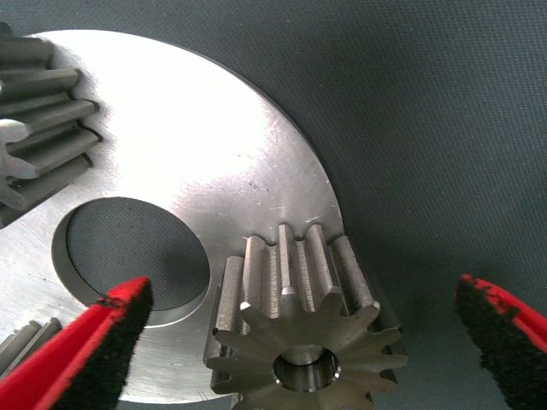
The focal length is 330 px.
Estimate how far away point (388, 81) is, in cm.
9.1
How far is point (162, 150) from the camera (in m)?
0.091
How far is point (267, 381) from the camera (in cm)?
8.4
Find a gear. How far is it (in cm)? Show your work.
Pixel: (291, 345)
Endpoints: (213, 317), (375, 317)
Size in pixels = 375 − 213 = 162 px
Actual size ≈ 3.9 cm
Distance = focal length × actual size / size in pixels = 330 × 3.9 / 162 = 7.9 cm
